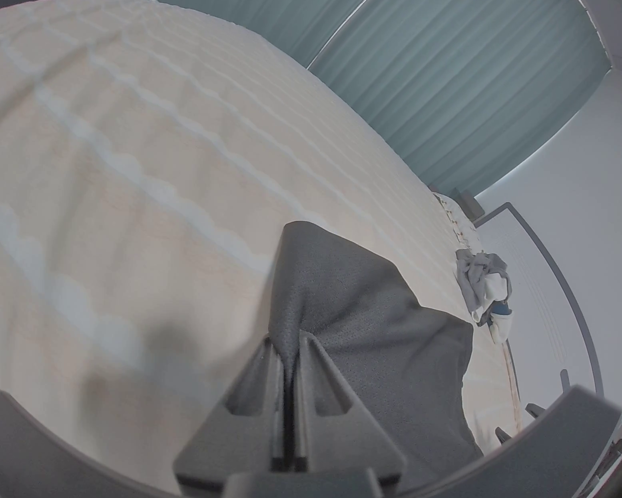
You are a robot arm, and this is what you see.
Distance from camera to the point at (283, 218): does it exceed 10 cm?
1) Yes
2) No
1)
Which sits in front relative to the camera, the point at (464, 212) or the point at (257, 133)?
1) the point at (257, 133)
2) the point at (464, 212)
1)
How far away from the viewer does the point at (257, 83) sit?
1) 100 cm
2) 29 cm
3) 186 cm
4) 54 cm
2)
